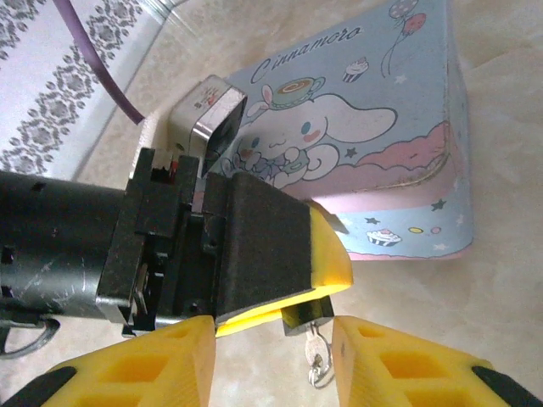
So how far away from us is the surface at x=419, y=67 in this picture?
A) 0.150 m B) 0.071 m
A)
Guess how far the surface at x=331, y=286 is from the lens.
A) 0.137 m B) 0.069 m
A)
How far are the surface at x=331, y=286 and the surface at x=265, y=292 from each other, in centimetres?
3.0 cm
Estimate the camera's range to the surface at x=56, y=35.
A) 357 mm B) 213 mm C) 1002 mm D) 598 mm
D)
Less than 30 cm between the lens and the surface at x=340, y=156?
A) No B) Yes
B)
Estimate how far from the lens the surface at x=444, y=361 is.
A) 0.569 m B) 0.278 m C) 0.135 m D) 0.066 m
D)
